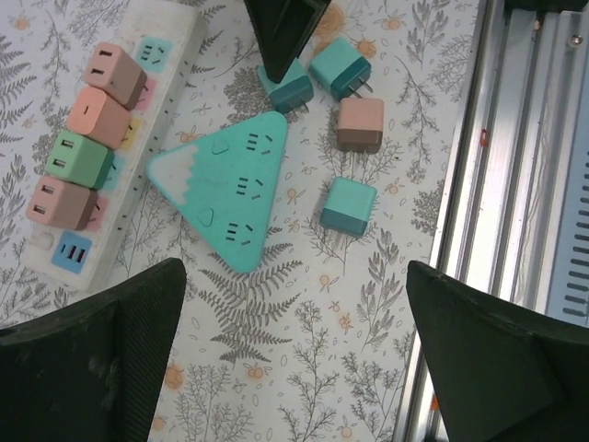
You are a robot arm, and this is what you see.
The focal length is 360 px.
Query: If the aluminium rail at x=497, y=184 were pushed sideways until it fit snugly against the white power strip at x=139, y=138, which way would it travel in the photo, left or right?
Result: Left
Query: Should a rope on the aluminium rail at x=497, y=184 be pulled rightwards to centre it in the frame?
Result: No
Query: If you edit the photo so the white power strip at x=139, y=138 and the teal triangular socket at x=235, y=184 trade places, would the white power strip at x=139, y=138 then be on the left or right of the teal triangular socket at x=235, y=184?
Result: Right
